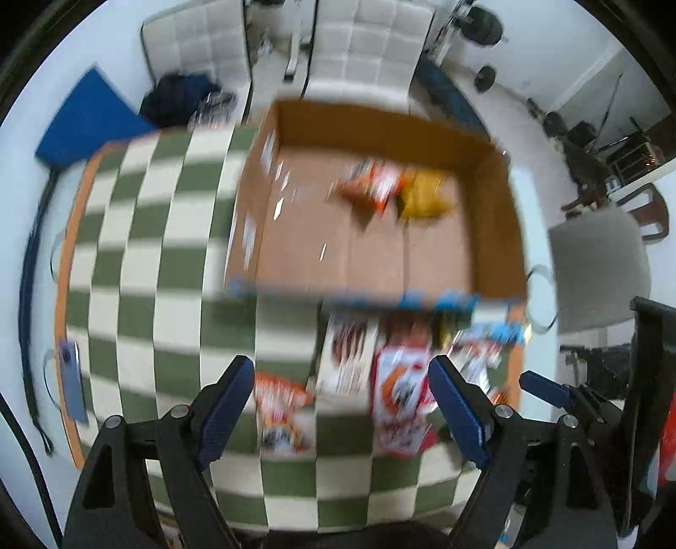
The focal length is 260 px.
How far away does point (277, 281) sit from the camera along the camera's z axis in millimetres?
327

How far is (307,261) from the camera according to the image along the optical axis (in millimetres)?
338

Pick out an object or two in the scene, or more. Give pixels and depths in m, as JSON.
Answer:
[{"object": "checked tablecloth", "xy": [160, 270], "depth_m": 0.315}, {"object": "cardboard box", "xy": [498, 219], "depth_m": 0.313}]

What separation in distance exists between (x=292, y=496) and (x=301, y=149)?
52.4cm

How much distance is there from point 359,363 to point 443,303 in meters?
0.137

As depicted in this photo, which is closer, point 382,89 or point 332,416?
point 332,416

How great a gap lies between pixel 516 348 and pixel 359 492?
351 millimetres

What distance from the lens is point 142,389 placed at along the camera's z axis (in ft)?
0.925

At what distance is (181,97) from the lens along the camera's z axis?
58.6 centimetres

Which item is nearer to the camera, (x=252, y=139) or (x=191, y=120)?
(x=252, y=139)

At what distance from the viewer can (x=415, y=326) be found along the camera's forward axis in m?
0.346

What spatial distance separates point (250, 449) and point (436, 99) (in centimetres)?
179.4

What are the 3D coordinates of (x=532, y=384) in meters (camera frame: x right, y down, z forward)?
(0.157, 0.080, 0.156)

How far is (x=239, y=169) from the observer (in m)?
0.354

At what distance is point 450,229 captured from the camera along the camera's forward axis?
0.376 meters

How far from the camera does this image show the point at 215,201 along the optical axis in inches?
13.43

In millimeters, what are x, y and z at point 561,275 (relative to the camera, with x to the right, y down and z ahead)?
(815, -38, 691)
